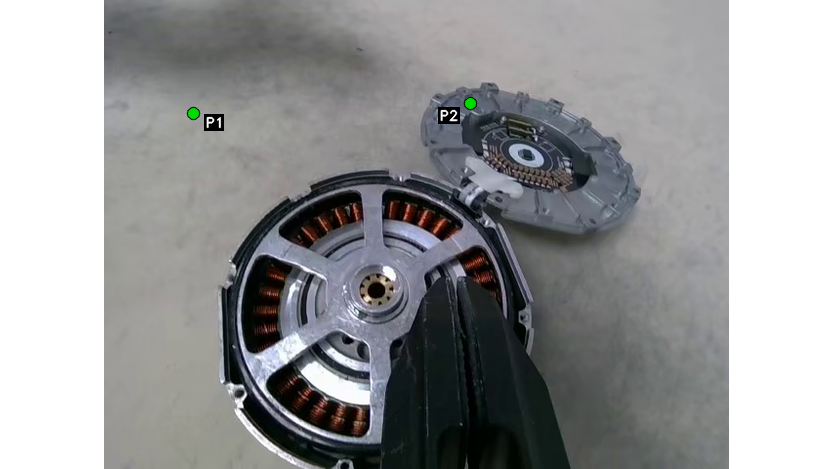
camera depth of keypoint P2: 16.1 centimeters
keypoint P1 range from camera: 16.3 centimeters
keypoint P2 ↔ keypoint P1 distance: 11.8 centimeters
